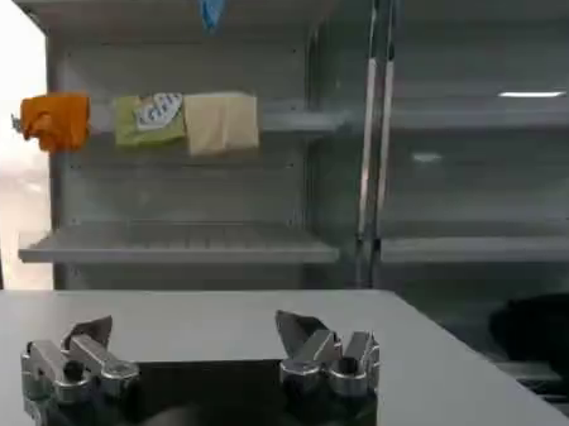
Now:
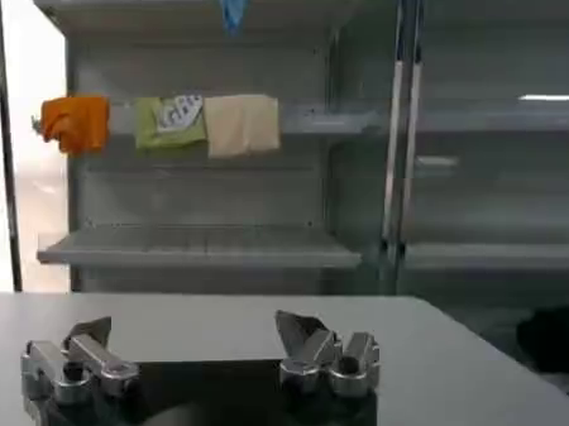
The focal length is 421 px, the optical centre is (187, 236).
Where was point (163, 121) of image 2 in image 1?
[143, 119]
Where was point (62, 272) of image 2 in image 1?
[45, 270]
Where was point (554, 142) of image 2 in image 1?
[523, 138]
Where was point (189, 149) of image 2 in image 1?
[169, 147]
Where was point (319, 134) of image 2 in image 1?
[297, 132]
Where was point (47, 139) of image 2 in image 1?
[27, 137]
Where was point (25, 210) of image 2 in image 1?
[6, 209]
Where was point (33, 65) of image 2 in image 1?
[13, 62]
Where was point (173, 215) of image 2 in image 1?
[156, 212]
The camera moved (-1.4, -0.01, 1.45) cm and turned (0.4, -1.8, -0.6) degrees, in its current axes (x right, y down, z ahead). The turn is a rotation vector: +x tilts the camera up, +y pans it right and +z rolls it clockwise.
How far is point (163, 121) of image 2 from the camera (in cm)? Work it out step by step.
In image 1: (143, 119)
Lens distortion: small
Corrected for the turn = (143, 119) rotated by (-0.4, 1.8, 0.6) degrees = (158, 122)
Shift in x = 158 − 163 = -5 px, too small to triangulate
Estimated depth ≈ 110.9 cm
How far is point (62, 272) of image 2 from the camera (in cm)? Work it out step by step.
In image 1: (45, 270)
Lens distortion: small
Corrected for the turn = (45, 270) rotated by (-0.4, 1.8, 0.6) degrees = (59, 271)
Shift in x = 59 − 62 = -3 px, too small to triangulate
Estimated depth ≈ 181.1 cm
